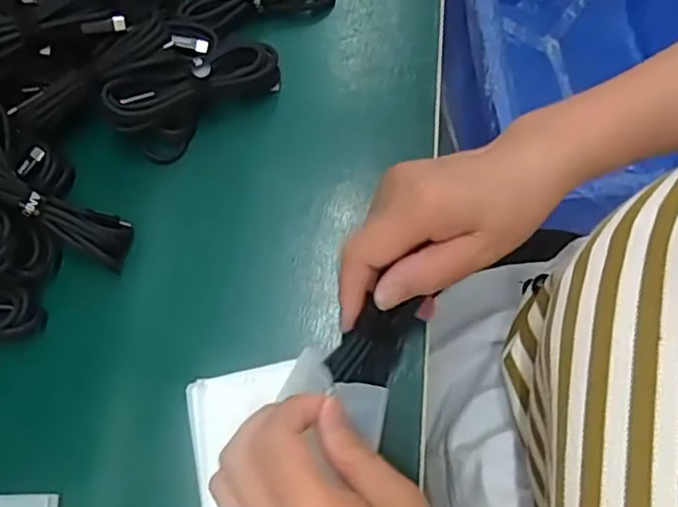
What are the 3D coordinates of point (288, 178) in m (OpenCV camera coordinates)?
(-0.032, -0.048, 0.392)

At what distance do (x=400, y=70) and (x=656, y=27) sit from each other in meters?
1.270

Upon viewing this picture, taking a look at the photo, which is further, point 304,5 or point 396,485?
point 304,5

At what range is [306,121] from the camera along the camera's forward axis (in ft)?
1.310

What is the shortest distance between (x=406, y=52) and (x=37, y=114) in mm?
237

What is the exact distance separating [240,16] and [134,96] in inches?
3.68

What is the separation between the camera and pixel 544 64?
1296 millimetres

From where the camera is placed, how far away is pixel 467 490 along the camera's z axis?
0.347 meters

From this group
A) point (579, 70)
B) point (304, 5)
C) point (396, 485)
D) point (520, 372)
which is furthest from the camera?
point (579, 70)

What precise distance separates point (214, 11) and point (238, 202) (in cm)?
12.8

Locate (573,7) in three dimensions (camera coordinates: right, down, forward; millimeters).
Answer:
(494, -522, 1345)

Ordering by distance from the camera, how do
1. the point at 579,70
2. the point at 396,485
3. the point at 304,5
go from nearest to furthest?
the point at 396,485 < the point at 304,5 < the point at 579,70

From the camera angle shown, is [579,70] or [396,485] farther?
[579,70]

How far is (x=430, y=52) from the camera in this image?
0.417 m

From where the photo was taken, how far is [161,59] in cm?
36.4

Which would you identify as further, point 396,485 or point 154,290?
point 154,290

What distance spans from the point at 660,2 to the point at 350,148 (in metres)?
1.299

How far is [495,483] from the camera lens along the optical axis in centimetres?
32.8

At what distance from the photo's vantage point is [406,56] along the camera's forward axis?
1.358 ft

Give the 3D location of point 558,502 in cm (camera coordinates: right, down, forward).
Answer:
(7.5, 8.5, 21.9)

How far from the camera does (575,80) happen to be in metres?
1.283

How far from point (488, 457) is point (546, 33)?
1195mm

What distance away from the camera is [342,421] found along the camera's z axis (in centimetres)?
29.6
